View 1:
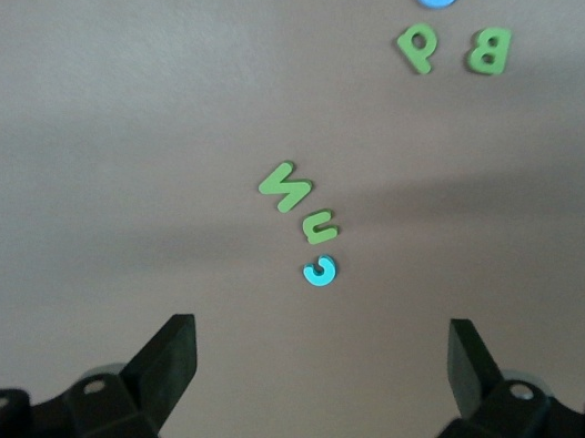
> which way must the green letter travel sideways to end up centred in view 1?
left
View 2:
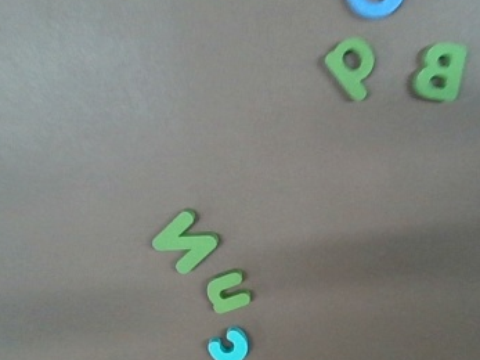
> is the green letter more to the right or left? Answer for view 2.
right
